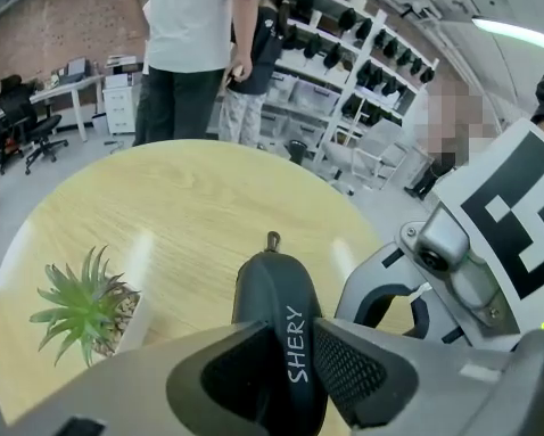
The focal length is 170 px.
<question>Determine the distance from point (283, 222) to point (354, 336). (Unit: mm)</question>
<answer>190 millimetres</answer>
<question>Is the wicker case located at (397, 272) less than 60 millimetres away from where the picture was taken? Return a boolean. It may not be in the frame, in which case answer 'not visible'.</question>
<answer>not visible</answer>
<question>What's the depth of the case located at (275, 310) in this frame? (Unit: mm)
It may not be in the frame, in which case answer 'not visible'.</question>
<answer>108 millimetres</answer>
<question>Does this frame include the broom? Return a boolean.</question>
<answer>False</answer>
